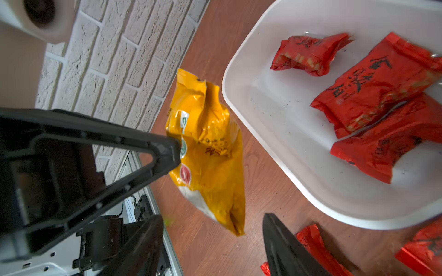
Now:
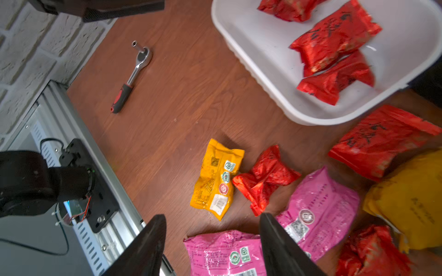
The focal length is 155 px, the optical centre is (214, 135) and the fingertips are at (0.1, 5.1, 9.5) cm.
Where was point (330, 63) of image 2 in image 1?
[373, 119]
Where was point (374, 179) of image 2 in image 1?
out of view
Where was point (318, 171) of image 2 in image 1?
out of view
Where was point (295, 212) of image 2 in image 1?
out of view
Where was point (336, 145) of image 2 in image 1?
[410, 246]
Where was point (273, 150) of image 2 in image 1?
[310, 233]
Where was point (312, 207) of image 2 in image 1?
out of view
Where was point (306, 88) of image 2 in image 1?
[342, 154]
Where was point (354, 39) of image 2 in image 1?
[406, 85]
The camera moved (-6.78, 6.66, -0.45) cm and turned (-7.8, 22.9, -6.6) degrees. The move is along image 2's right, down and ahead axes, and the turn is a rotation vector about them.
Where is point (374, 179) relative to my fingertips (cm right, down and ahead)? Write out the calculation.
Match in image 1: out of view, so can't triangulate
Depth by eye: about 17.3 cm
Right of the camera: about 18.0 cm
Down from the camera: about 4.6 cm
Offset = (right, down, depth) - fingertips = (18.0, 4.6, 17.3) - (0.1, 5.1, 9.5) = (17.9, -0.5, 7.8) cm
If I closed now, would that point be between the fingertips? no
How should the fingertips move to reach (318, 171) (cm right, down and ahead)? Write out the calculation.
Match in image 1: out of view, so can't triangulate
Depth by eye: about 18.9 cm
Right of the camera: about 12.8 cm
Down from the camera: about 4.1 cm
Offset = (right, down, depth) - fingertips = (12.8, 4.1, 18.9) - (0.1, 5.1, 9.5) = (12.7, -1.0, 9.4) cm
If I closed now, would that point be between the fingertips? no
